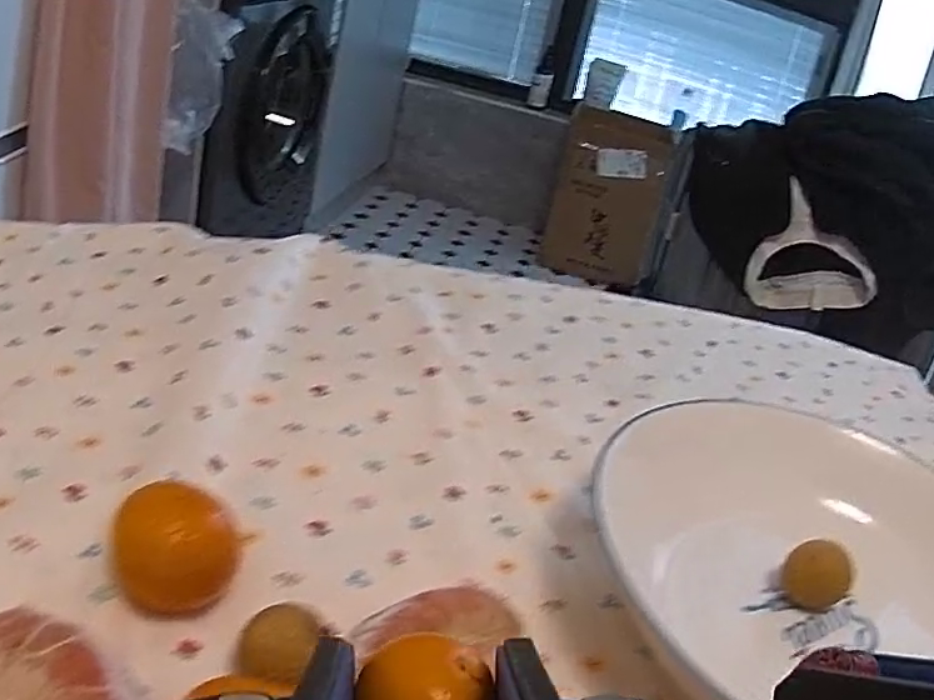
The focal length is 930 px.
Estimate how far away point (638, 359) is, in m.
0.479
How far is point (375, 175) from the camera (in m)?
2.771
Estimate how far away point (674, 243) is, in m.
1.279
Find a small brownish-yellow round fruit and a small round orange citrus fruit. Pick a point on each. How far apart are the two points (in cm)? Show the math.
Small brownish-yellow round fruit: pixel (421, 690), depth ≈ 13.2 cm
Small round orange citrus fruit: pixel (178, 550), depth ≈ 25.4 cm
Difference in the image plane ≈ 7.0 cm
Depth difference = 25.4 - 13.2 = 12.2 cm
Distance = √(difference in the image plane² + depth difference²) = √(7.0² + 12.2²) = 14.1 cm
